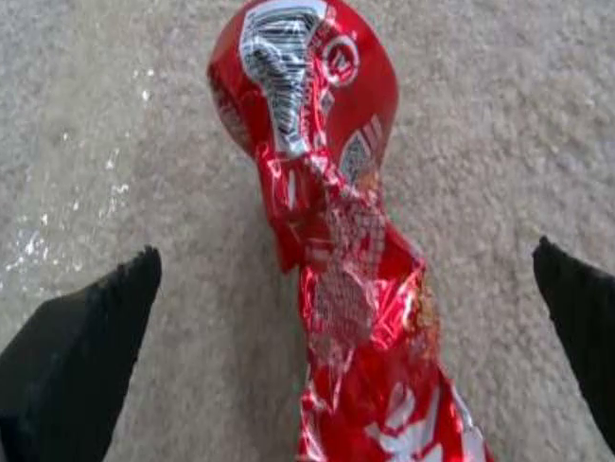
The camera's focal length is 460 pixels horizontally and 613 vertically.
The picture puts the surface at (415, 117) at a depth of 16.9 cm.
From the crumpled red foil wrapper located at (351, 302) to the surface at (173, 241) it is 8.0 cm.
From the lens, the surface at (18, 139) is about 18.4 cm away.
